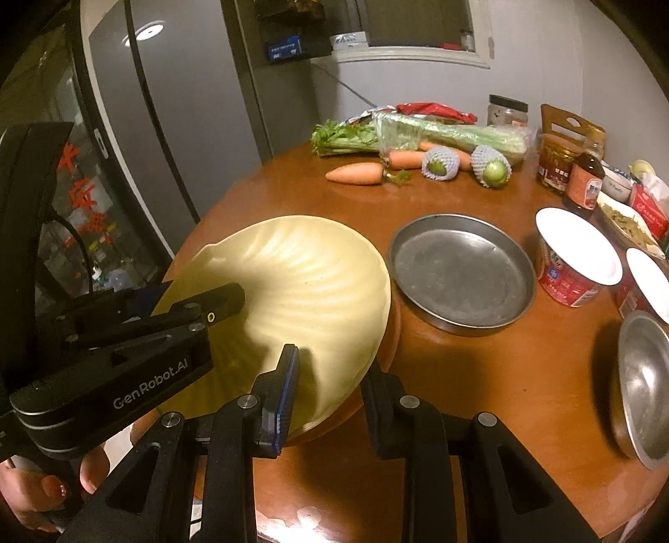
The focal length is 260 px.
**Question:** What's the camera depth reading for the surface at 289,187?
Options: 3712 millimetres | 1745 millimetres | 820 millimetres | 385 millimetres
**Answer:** 385 millimetres

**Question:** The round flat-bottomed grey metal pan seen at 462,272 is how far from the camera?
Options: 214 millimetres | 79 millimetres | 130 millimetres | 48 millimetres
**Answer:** 214 millimetres

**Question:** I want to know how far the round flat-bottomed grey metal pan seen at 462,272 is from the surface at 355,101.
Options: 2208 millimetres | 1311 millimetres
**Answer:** 1311 millimetres

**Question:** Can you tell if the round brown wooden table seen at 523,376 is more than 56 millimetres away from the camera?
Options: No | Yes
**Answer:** Yes

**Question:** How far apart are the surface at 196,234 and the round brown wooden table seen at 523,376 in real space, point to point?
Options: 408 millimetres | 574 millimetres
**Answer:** 408 millimetres

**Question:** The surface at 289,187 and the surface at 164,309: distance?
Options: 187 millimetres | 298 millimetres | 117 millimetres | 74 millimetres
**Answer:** 298 millimetres

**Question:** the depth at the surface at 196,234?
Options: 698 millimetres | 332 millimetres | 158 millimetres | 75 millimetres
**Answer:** 332 millimetres

